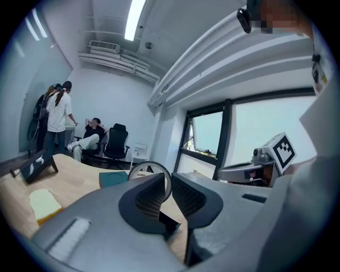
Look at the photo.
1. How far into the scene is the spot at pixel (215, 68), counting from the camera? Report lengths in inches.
30.7 in from the camera.
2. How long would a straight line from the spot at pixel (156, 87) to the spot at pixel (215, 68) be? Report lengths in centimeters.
Straight line: 115.0 cm.
